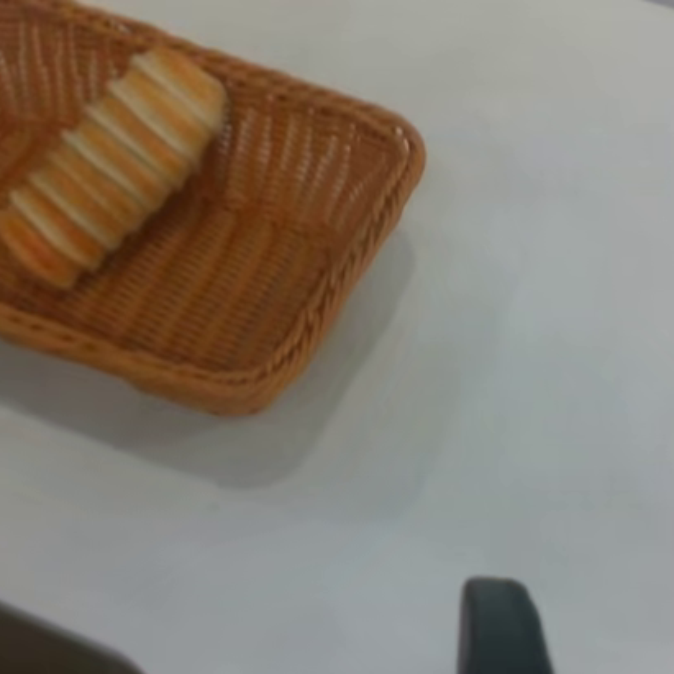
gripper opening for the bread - 6.0 centimeters
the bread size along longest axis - 14.1 centimeters
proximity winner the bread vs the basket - the basket
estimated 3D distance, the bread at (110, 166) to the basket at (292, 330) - 15.6 centimeters
